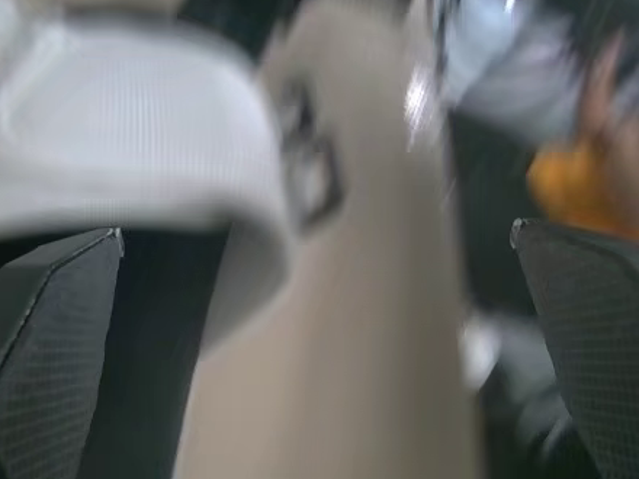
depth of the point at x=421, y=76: 40 cm
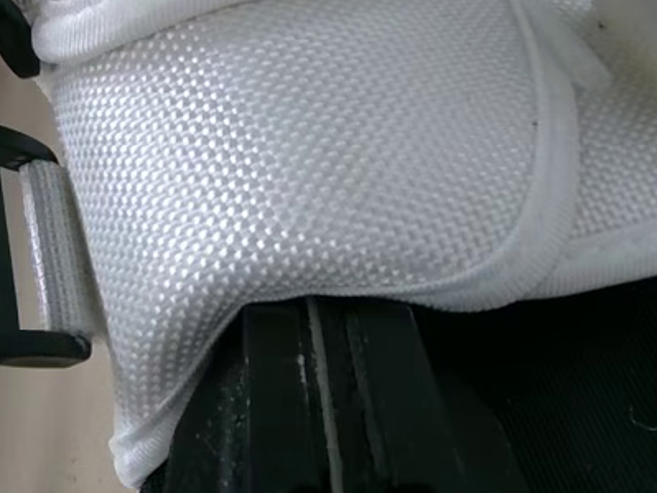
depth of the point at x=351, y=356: 7 cm
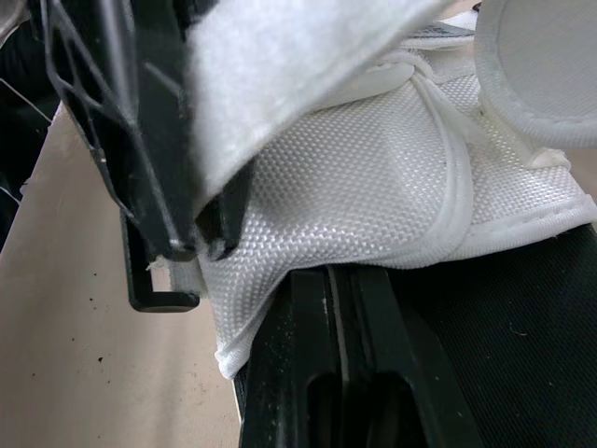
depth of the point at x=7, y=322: 15 cm
